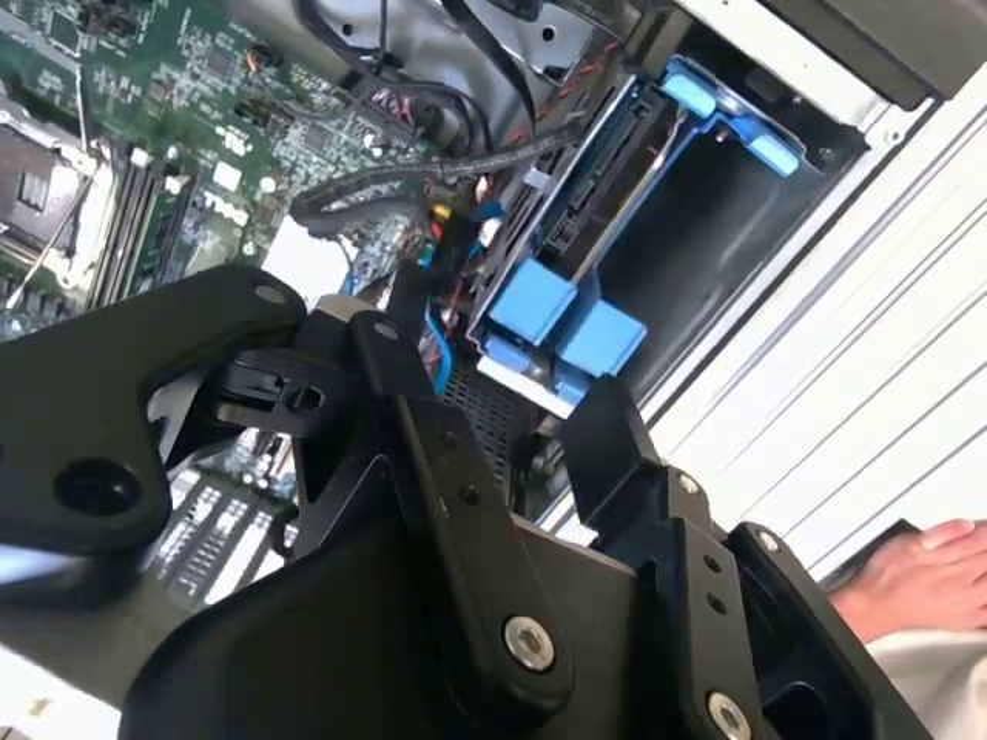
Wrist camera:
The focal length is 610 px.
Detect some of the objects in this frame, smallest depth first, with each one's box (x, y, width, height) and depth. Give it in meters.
1. black cable: [441, 0, 96, 134]; 0.226 m
2. black cable: [293, 0, 199, 150]; 0.306 m
3. black cable: [251, 68, 110, 55]; 0.315 m
4. green motherboard: [0, 0, 433, 299]; 0.336 m
5. black cable: [268, 503, 31, 58]; 0.449 m

